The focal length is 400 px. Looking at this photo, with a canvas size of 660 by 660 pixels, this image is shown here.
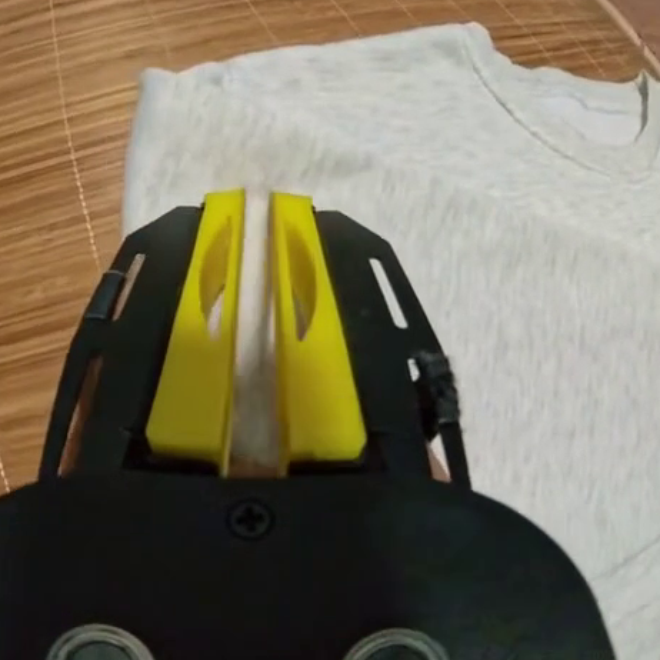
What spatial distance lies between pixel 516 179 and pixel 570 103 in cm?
13.4

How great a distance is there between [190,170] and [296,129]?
6.8cm

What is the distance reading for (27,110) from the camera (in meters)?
0.179

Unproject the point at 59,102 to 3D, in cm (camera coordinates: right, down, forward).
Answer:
(-17.0, -13.6, 18.6)

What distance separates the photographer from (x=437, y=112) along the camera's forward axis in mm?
243

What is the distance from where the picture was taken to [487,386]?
0.223m

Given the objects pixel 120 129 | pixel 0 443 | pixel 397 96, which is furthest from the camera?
pixel 397 96

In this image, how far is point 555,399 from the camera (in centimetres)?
23.7

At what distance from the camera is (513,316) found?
9.24 inches

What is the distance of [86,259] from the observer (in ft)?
0.601

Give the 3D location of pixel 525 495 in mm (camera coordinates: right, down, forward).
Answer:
(114, 101, 222)

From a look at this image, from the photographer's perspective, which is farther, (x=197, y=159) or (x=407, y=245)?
(x=407, y=245)

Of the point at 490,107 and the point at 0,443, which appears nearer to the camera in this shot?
the point at 0,443

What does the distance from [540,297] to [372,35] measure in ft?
0.754

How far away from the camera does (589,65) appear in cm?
32.9

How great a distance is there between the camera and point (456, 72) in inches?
10.05

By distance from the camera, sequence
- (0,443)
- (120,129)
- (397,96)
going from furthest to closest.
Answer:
(397,96) → (120,129) → (0,443)

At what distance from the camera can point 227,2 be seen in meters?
0.231

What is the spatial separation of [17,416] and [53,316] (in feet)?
0.184

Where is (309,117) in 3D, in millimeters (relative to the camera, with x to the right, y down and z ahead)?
(-9, -121, 211)

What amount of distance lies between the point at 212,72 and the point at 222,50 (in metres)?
0.051

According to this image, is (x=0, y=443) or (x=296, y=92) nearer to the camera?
(x=0, y=443)
